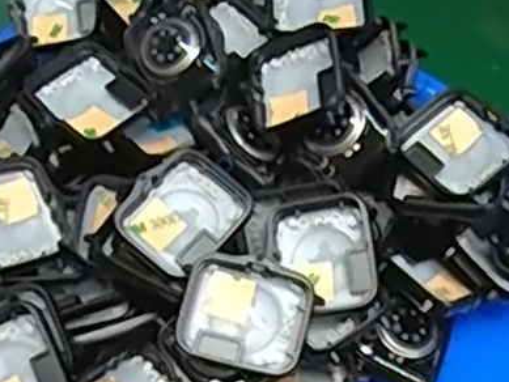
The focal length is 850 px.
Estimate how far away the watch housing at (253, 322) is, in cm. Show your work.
Edges: (183, 296), (307, 330)
Actual size ≈ 4.4 cm
Size in pixels = √((307 - 183)² + (330 - 296)²) = 129 px
Depth = focal length × actual size / size in pixels = 850 × 4.4 / 129 = 29.0 cm
